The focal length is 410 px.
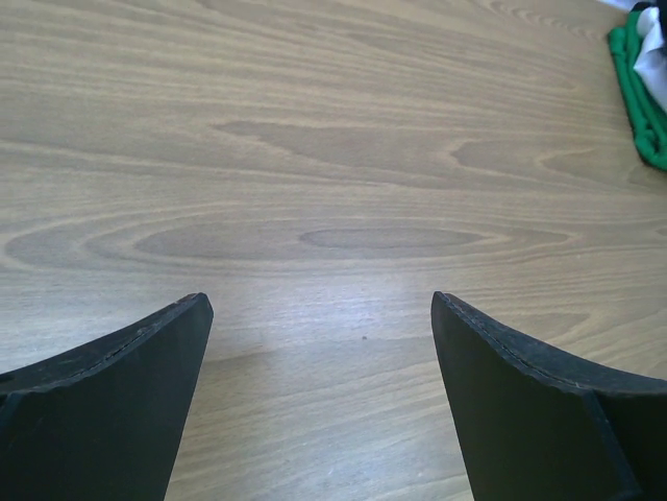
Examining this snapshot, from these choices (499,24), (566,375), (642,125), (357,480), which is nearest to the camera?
(566,375)

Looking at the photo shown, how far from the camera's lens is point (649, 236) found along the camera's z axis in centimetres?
42.6

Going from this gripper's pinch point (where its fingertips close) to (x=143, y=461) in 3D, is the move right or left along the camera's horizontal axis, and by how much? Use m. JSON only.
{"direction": "left", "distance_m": 0.042}

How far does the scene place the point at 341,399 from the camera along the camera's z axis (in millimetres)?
246

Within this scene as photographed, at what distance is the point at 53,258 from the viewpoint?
0.201 m

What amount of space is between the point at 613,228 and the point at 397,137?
0.254 metres

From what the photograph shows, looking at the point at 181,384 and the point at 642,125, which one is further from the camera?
the point at 642,125

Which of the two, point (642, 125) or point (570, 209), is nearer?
point (570, 209)

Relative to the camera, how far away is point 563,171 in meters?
0.390

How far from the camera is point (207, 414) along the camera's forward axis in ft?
0.702

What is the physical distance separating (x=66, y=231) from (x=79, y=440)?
0.166m

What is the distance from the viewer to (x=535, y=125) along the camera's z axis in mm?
389

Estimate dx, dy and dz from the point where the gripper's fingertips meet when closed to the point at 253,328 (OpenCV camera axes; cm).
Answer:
(-4.2, 2.5, 8.5)

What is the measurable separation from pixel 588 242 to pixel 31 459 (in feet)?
1.407

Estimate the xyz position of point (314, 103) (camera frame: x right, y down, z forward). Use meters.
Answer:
(-0.016, -0.108, 0.288)

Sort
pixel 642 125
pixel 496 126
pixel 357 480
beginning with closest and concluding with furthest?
1. pixel 357 480
2. pixel 496 126
3. pixel 642 125

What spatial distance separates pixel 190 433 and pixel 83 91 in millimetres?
196

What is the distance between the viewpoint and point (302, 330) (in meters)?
0.246

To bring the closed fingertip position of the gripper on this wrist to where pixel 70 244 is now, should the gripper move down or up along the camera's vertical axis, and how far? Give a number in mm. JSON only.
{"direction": "up", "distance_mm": 22}

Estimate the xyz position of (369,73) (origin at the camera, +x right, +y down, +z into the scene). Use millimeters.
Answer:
(26, -142, 316)

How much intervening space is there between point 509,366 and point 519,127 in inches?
13.82

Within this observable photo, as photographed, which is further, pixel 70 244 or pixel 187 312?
pixel 70 244

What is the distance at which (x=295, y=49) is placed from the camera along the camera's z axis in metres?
0.292

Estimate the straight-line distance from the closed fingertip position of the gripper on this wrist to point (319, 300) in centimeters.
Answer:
10.7

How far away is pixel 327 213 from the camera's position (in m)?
0.272

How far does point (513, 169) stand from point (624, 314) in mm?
175

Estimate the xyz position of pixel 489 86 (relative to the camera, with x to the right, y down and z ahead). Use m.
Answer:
(0.141, -0.157, 0.373)
